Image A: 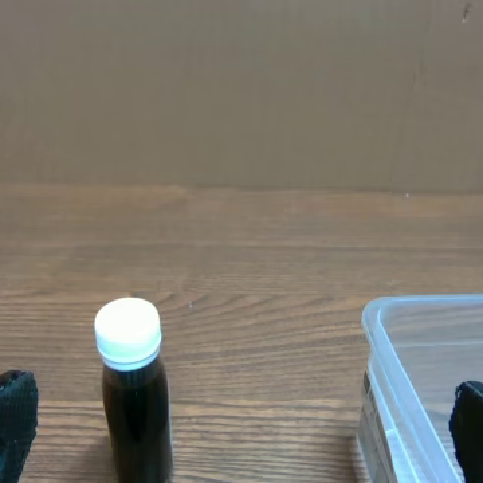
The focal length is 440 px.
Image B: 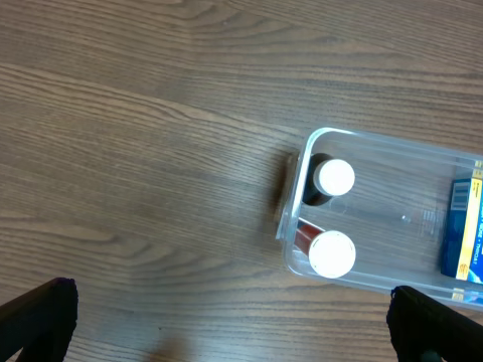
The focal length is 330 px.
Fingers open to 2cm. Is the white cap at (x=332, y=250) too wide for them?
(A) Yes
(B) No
A
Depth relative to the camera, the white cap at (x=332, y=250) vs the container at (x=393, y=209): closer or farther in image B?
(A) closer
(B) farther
A
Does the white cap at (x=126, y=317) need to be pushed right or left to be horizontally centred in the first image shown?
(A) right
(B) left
A
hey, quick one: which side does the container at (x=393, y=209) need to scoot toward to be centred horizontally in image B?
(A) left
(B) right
A
